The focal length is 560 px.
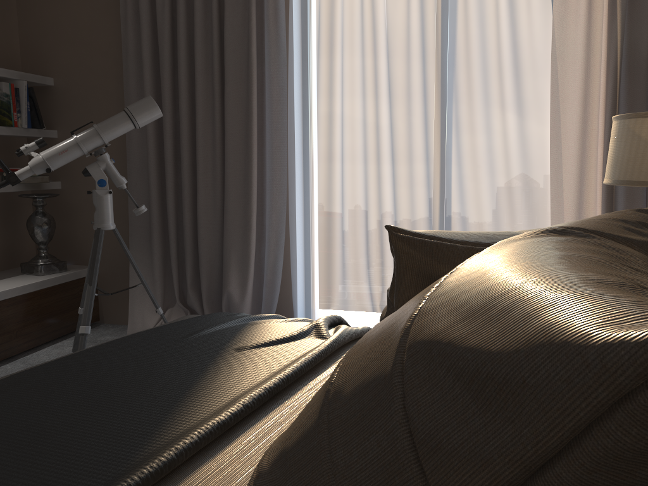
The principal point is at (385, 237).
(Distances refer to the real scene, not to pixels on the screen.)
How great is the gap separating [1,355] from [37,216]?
2.79 feet

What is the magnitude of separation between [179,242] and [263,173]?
2.23 feet

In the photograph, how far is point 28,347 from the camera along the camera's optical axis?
313cm

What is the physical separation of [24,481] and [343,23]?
277 centimetres

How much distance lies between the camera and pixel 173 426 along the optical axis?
936 mm

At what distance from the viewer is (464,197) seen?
3090mm

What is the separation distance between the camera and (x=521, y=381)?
12.4 inches

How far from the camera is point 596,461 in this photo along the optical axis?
11.6 inches

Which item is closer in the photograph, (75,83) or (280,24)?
(280,24)

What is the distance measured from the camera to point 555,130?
2.94 metres

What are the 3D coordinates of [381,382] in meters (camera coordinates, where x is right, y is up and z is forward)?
(0.00, -0.12, 0.45)

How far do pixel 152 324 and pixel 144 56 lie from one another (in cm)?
157

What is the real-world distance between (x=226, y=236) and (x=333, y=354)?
1.99 metres

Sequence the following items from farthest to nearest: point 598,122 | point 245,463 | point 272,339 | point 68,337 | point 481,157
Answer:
point 68,337 > point 481,157 > point 598,122 > point 272,339 > point 245,463

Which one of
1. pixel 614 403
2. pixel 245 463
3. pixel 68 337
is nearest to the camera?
pixel 614 403

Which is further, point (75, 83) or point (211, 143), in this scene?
point (75, 83)

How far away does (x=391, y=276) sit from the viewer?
3287 millimetres

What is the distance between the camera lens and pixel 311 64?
3.17m

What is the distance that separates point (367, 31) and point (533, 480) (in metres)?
2.99

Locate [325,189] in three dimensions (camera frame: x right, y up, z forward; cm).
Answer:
(-34, 28, 321)

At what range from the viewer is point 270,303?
3.28m

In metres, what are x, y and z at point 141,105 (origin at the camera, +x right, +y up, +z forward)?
(-1.21, 0.66, 2.77)

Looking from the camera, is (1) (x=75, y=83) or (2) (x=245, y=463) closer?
(2) (x=245, y=463)
